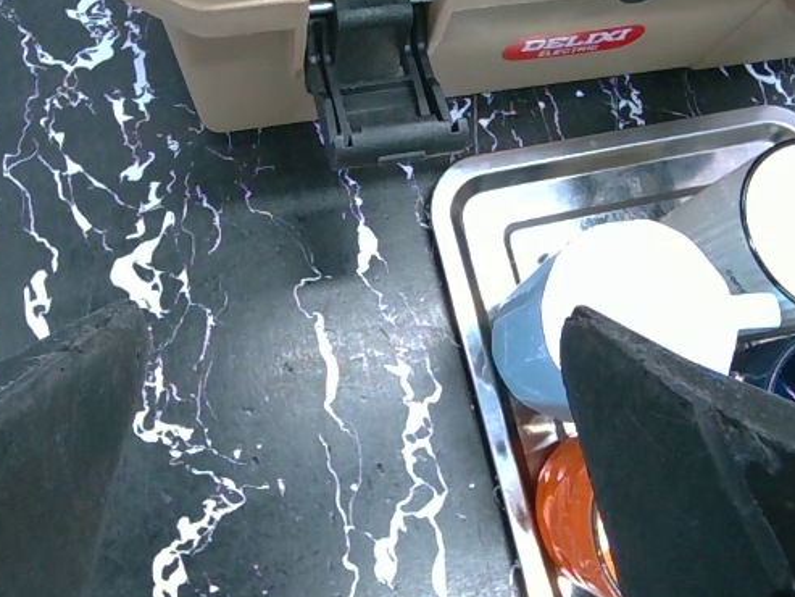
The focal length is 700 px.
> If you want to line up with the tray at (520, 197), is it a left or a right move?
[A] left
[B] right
B
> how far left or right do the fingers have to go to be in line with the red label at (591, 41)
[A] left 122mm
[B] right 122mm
B
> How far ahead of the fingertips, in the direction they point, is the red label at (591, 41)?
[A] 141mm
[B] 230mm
B
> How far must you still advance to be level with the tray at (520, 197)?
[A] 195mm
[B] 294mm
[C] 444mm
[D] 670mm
A
